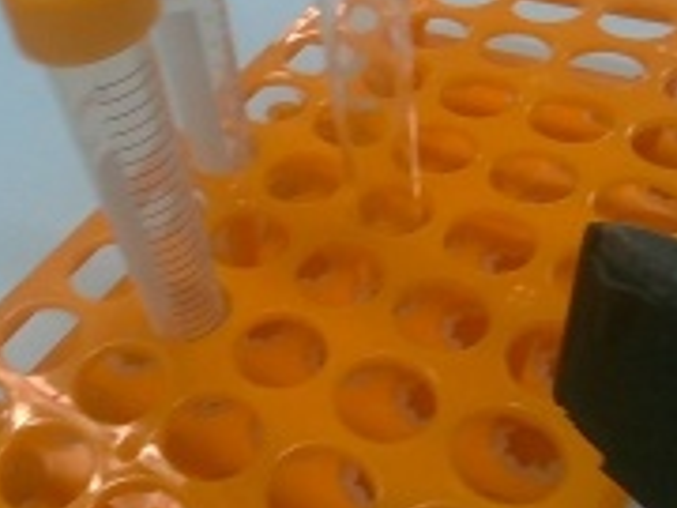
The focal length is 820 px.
[INFO] depth of the surface at (54,24): 0.100 metres
[INFO] depth margin the surface at (551,197) over the surface at (220,430): 0.044 metres
[INFO] proximity winner the surface at (39,39) vs the surface at (498,506): the surface at (39,39)
